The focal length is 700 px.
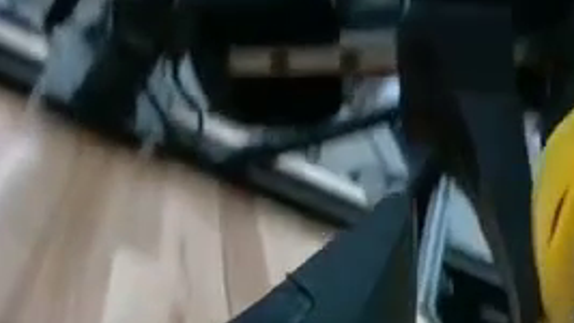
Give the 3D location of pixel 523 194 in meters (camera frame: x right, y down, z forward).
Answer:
(0.056, 0.008, 0.160)

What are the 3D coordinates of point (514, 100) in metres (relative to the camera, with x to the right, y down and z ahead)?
(0.057, -0.015, 0.168)

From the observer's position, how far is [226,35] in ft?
0.652

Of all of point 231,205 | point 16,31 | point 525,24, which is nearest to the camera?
point 525,24

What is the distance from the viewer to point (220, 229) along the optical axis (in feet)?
2.265

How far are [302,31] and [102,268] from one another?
385 mm

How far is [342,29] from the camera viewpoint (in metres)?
0.200

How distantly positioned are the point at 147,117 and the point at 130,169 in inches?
2.63

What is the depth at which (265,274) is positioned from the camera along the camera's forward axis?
0.656 meters

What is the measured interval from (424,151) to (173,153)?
0.590m

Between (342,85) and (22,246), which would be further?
(22,246)

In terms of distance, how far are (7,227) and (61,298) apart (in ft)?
0.245

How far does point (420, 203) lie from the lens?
822mm

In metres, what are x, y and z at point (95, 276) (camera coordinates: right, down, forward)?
(-0.127, 0.078, 0.529)

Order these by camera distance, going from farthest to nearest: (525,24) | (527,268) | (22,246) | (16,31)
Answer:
(16,31) → (22,246) → (525,24) → (527,268)

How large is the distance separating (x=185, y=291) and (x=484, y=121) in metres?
0.430

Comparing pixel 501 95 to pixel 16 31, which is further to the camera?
pixel 16 31

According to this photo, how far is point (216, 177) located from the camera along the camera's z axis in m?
0.794

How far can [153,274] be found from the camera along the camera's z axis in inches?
22.24

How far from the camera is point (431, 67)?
17.5cm

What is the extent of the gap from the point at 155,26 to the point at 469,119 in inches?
22.92

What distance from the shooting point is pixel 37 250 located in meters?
0.526

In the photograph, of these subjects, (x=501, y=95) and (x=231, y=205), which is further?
(x=231, y=205)
